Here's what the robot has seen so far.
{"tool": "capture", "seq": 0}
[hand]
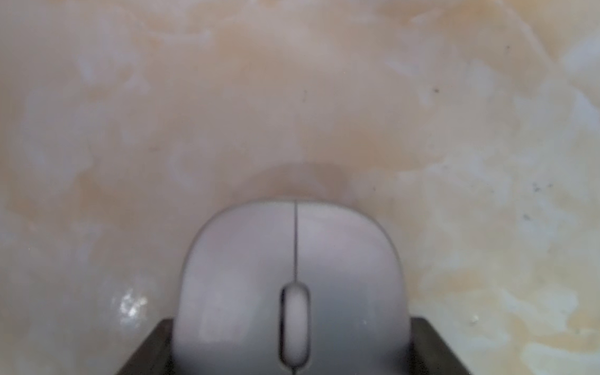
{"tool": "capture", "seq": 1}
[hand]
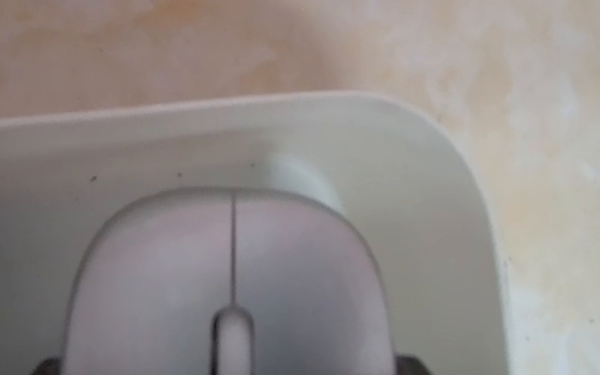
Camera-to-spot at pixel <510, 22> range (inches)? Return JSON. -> {"result_in": 6.1}
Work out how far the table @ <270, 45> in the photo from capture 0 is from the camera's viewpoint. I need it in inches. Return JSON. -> {"result_in": 4.0}
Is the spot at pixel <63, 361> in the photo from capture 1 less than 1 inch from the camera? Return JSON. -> {"result": false}
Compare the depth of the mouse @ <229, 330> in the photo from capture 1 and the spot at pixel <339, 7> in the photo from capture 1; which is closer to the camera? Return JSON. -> {"result": "mouse @ <229, 330> in the photo from capture 1"}
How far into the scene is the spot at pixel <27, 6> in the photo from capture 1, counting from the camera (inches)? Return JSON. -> {"result_in": 3.9}
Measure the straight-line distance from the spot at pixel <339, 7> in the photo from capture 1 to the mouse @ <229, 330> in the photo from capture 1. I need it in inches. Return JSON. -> {"result_in": 3.3}
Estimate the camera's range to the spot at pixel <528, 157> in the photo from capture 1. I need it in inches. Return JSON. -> {"result_in": 6.3}
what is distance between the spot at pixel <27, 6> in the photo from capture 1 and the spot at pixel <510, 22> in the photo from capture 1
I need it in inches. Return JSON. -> {"result_in": 5.3}
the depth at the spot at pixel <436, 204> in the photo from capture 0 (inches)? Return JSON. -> {"result_in": 4.3}
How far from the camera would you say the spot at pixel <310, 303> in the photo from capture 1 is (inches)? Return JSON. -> {"result_in": 3.4}
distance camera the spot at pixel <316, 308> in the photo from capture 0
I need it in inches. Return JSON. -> {"result_in": 3.3}
